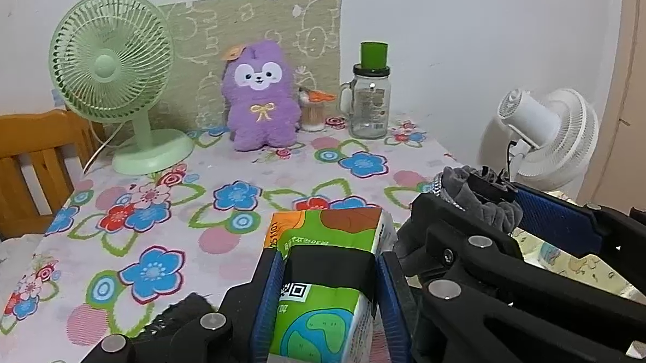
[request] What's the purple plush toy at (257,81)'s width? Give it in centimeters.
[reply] roughly 12.8 centimeters
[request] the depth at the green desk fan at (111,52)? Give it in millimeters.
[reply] roughly 396 millimeters
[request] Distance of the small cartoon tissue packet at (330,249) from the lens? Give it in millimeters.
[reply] roughly 119 millimeters
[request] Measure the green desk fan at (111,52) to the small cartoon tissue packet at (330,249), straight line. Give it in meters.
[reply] roughly 0.466 meters
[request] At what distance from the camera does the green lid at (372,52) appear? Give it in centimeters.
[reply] roughly 59.3 centimeters
